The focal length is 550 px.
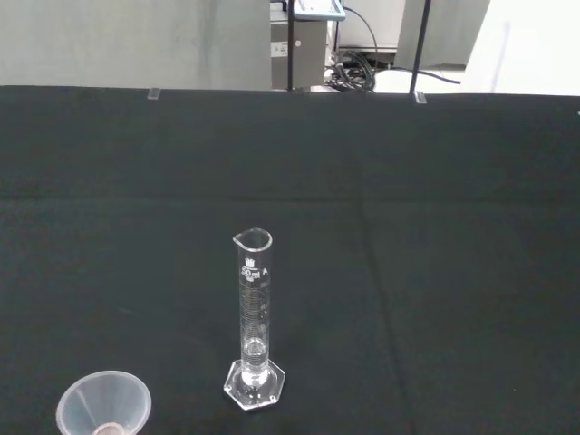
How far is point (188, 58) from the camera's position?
4.834ft

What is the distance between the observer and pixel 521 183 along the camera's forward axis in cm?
84.6

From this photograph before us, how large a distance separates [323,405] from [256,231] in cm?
20.9

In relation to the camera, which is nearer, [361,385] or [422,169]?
[361,385]

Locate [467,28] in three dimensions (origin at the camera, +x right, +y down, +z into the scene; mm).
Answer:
(722, -787, 2309)

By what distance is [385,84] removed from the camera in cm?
240.1

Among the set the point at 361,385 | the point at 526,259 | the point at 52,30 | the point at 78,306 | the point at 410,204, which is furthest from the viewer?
the point at 52,30

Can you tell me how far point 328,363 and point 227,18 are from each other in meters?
1.11

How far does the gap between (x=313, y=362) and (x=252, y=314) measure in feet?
0.43

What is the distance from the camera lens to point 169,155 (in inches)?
34.14

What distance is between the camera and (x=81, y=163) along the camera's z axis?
2.750 ft

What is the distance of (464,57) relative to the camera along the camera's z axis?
2.38m

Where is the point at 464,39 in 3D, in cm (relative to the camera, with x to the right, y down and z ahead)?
(71.9, -75.0, 233.4)

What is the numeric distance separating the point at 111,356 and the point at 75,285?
119mm

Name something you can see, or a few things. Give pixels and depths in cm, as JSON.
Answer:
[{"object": "cylinder", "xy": [254, 322], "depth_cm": 49.1}]

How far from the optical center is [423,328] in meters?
0.62

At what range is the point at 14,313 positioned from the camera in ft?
2.03

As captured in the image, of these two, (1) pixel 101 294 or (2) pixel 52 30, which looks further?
(2) pixel 52 30
